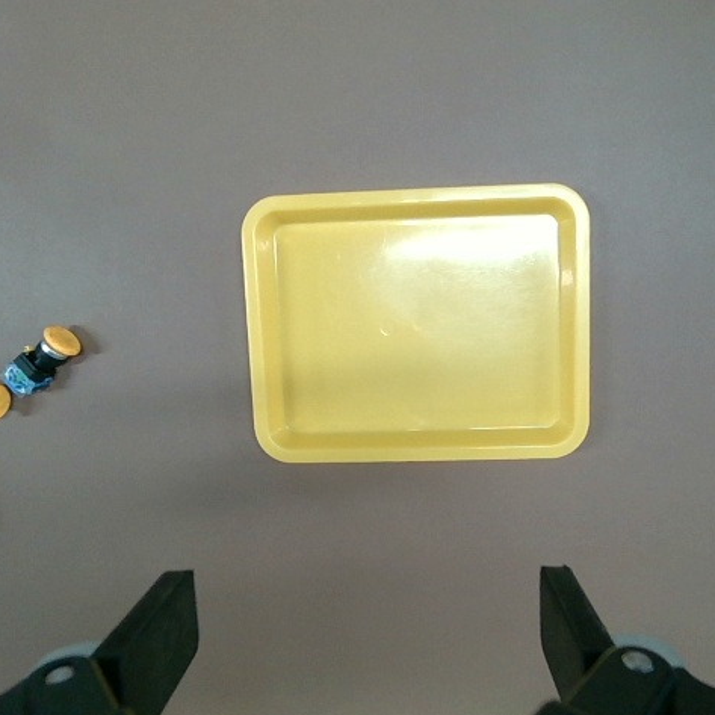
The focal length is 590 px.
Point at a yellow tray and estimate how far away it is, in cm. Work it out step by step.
Location: (419, 316)
Edge pixels: (248, 329), (589, 319)
Span in pixels = sqrt((589 - 248)**2 + (329 - 319)**2) = 341 px
Actual span ~ 33.2 cm
Depth = focal length * actual span / span in pixels = 590 * 33.2 / 341 = 57.4 cm
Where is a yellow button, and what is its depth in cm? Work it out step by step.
Location: (62, 340)
Edge pixels: (45, 328), (78, 352)
Span in pixels = sqrt((78 - 45)**2 + (352 - 328)**2) = 41 px
Actual span ~ 3.9 cm
Depth = focal length * actual span / span in pixels = 590 * 3.9 / 41 = 56.1 cm
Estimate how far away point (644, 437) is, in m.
0.59
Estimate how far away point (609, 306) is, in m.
0.58
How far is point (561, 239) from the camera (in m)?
0.57
